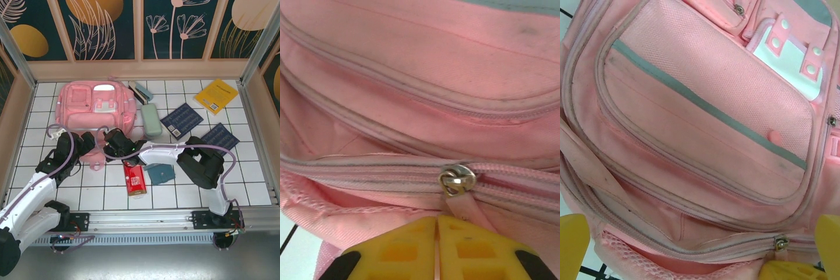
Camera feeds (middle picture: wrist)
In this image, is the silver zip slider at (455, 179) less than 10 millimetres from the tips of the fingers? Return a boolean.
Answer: false
